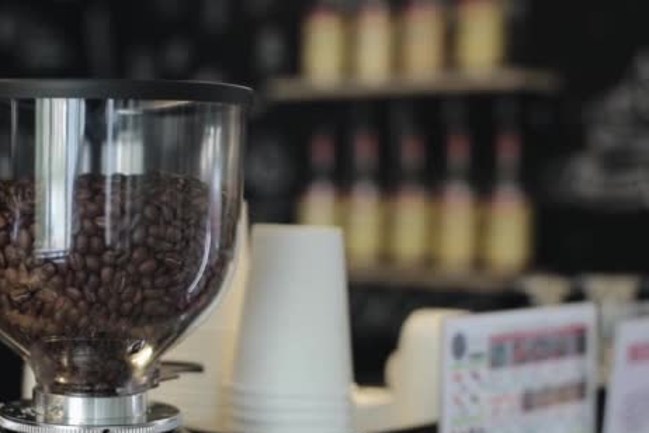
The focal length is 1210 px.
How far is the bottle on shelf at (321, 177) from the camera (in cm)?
386.7
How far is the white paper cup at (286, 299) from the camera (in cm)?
112.4
